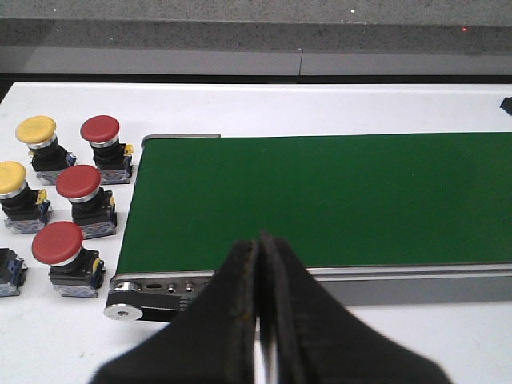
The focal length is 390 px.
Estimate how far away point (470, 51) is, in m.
0.543
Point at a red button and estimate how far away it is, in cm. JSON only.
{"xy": [58, 242], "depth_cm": 31.1}
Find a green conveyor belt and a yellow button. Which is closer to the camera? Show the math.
Green conveyor belt: at (378, 199), depth ≈ 35.1 cm
Yellow button: at (36, 130), depth ≈ 39.3 cm
Depths: 35.1 < 39.3
Closer to the camera: green conveyor belt
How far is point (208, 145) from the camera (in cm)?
39.4
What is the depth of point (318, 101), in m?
0.551
